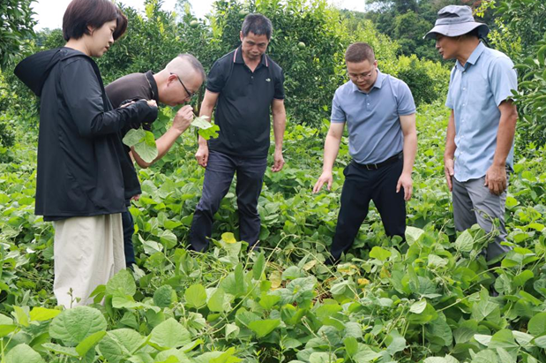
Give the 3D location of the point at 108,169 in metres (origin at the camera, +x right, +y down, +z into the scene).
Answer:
(-0.79, -0.06, 2.88)

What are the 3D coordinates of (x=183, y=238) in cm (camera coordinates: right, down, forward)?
(-68, 43, 459)

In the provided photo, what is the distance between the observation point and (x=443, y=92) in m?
24.5

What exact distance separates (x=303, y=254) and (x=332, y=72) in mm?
4543

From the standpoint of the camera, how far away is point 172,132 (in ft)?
10.4

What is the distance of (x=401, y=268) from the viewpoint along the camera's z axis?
3078mm

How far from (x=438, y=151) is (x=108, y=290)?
7.29m

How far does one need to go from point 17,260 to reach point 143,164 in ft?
3.29

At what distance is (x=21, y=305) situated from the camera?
10.6 feet

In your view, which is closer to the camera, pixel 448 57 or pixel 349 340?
pixel 349 340

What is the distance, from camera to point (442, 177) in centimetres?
666

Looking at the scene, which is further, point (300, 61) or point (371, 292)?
point (300, 61)

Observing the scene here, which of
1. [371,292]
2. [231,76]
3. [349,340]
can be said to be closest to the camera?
[349,340]

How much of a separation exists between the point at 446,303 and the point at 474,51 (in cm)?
153

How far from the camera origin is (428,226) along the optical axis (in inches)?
157

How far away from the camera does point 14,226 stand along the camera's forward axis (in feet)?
13.8

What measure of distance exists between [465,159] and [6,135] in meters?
4.06

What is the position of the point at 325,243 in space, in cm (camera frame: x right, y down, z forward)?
(42, 49, 474)

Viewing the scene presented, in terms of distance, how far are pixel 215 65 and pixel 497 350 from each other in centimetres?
314

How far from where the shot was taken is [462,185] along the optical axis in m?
3.64

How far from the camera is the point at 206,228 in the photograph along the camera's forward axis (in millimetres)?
4523

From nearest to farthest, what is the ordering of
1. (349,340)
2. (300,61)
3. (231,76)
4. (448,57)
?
(349,340)
(448,57)
(231,76)
(300,61)
